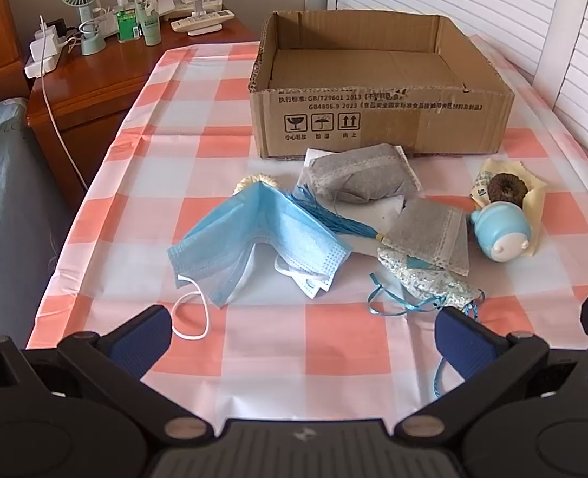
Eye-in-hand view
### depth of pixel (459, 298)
About 10 in.

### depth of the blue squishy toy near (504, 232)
About 11 in.

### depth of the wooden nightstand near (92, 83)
About 26 in.

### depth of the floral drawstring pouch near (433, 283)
About 10 in.

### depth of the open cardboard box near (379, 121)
About 14 in.

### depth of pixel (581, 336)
About 10 in.

